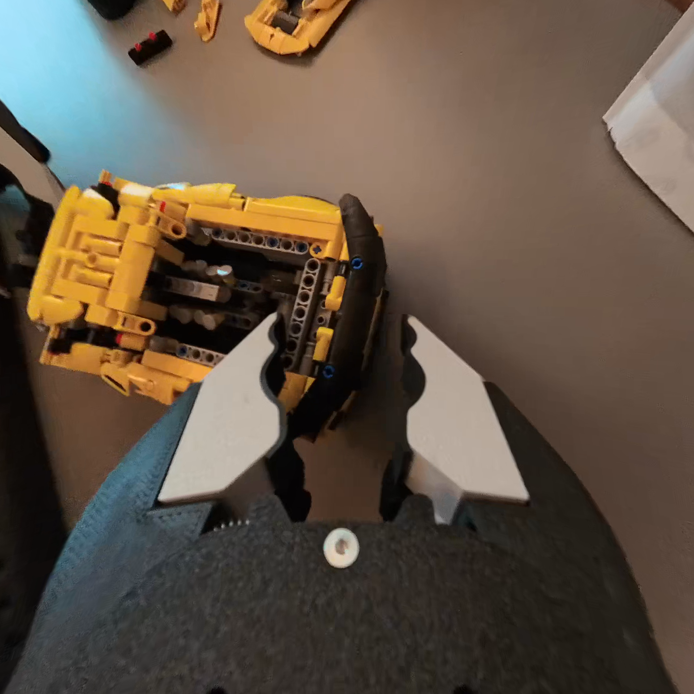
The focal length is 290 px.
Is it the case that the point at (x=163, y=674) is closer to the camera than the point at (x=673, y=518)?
yes
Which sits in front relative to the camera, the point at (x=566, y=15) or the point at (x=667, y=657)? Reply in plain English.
The point at (x=667, y=657), it seems.
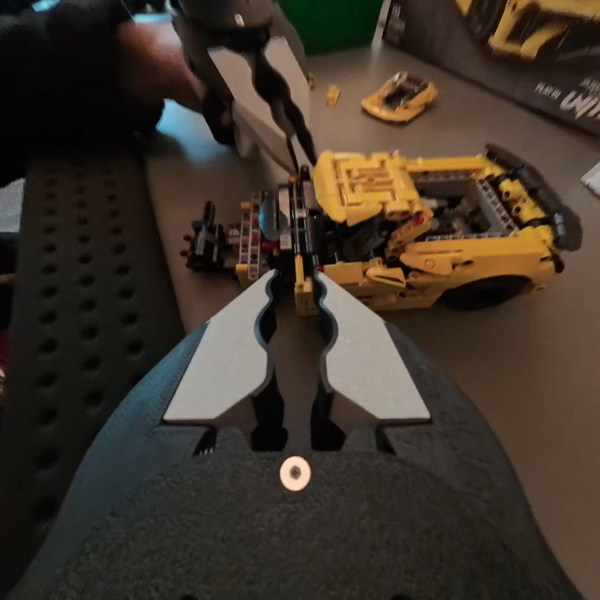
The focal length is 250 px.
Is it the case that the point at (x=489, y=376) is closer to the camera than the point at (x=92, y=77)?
yes
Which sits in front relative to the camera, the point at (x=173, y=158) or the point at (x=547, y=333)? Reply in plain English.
The point at (x=547, y=333), it seems.
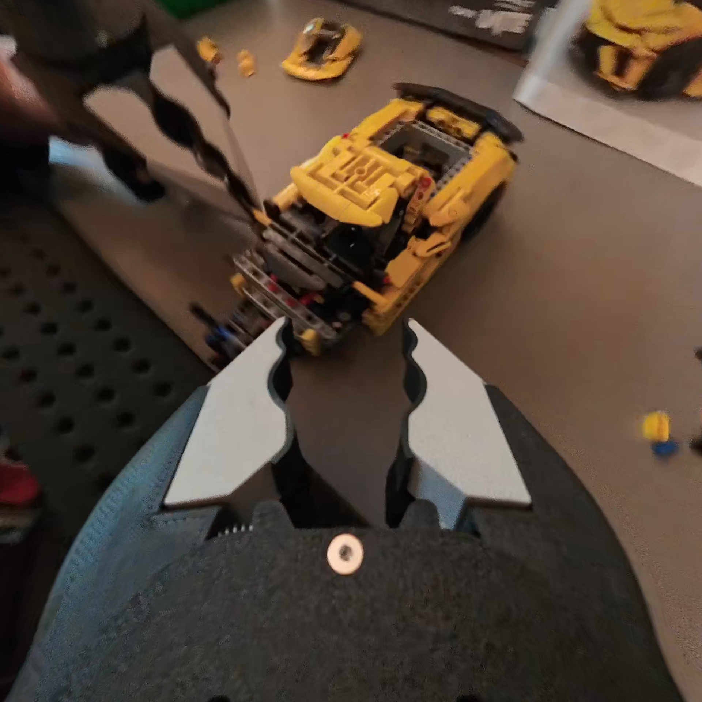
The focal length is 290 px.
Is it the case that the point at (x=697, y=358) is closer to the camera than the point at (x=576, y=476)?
no
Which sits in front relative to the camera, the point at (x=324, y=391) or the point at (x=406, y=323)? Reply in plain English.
The point at (x=406, y=323), it seems.
